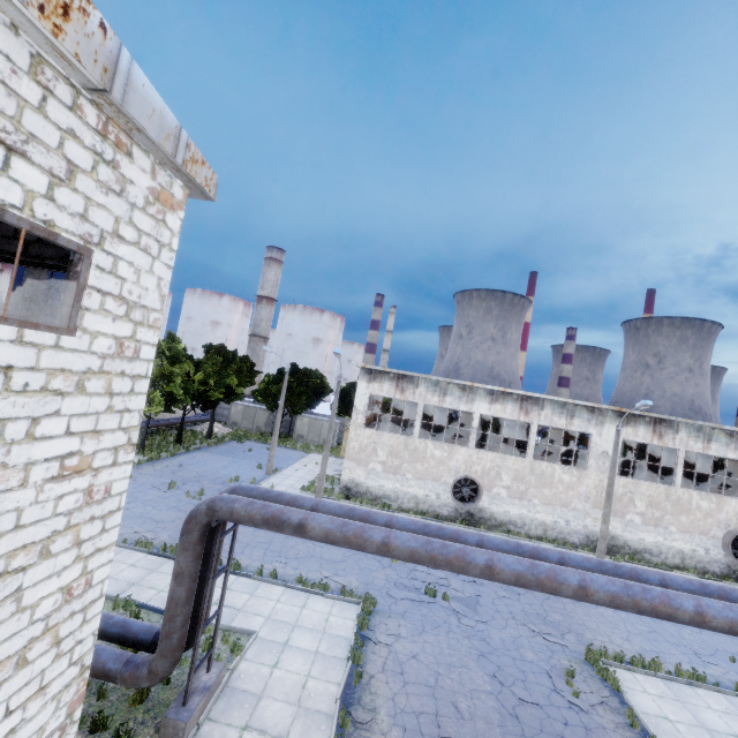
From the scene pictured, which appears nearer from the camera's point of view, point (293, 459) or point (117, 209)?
point (117, 209)

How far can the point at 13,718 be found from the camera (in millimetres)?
4355

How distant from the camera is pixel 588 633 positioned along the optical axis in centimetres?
1529

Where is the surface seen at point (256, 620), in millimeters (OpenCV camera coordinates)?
(-3811, 8540, 12508)

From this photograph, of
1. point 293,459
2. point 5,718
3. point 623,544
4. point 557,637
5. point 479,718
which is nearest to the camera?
point 5,718

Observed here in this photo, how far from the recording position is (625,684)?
12594 millimetres

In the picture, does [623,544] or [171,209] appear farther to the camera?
[623,544]

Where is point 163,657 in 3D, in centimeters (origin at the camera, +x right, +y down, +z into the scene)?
(-460, 645, 824)

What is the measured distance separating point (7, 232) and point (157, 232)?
264 centimetres

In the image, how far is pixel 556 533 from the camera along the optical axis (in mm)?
25734

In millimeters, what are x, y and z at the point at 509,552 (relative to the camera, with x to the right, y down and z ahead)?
(3287, 4315, 8656)

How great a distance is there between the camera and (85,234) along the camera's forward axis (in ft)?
13.9

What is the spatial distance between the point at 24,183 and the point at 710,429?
34870 millimetres

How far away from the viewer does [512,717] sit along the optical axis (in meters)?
10.4

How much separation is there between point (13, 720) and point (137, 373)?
4295 mm

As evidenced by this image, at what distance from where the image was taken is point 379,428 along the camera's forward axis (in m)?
38.6

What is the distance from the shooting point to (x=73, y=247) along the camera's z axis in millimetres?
4129

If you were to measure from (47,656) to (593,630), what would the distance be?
62.1 feet

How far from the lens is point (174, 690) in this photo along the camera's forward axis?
9.40 metres

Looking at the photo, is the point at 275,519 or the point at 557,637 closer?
the point at 275,519

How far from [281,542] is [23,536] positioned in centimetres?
1607

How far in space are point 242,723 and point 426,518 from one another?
61.3 feet

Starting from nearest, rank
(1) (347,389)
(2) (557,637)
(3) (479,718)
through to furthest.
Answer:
(3) (479,718), (2) (557,637), (1) (347,389)
